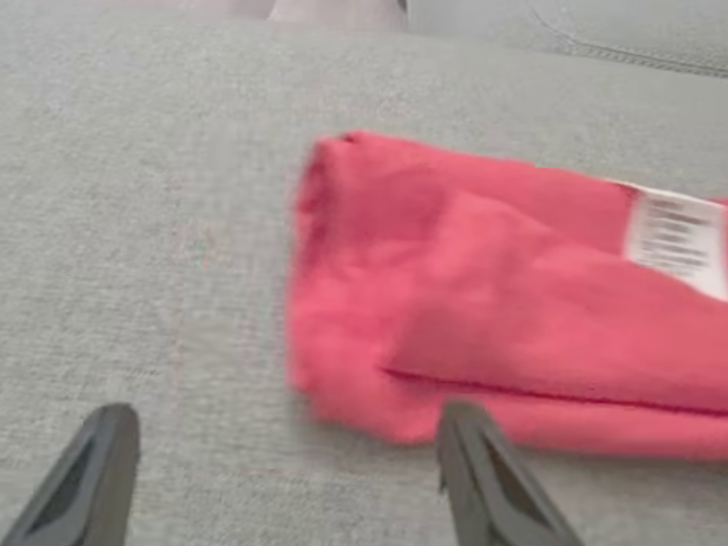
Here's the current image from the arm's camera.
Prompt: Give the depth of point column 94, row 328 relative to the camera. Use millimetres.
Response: 179 mm

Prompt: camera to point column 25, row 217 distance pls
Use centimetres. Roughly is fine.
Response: 21 cm

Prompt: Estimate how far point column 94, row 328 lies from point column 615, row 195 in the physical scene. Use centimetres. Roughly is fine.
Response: 15 cm

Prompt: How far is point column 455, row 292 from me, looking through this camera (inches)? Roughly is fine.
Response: 7 in

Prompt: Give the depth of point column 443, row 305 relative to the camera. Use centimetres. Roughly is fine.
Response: 18 cm

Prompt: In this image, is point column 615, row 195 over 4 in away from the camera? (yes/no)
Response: yes

